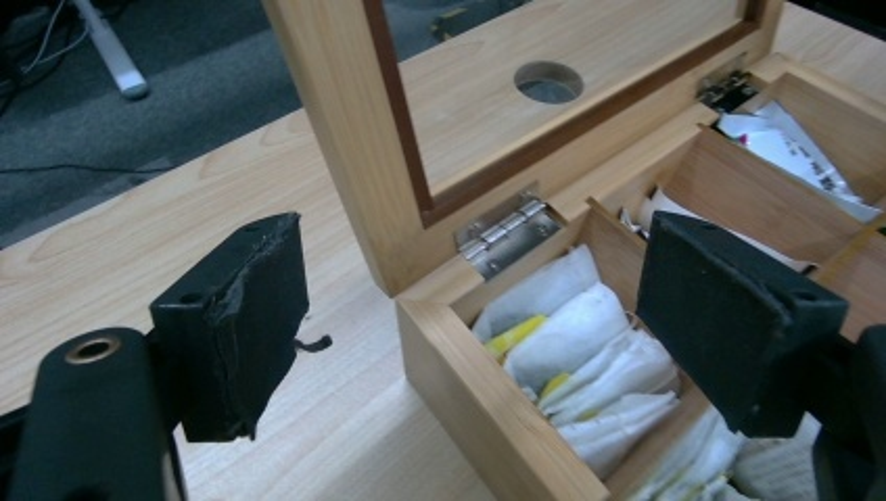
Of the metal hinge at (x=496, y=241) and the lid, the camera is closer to the metal hinge.
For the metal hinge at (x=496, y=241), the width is 2 centimeters.
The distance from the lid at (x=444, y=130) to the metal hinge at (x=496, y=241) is 16 centimeters.
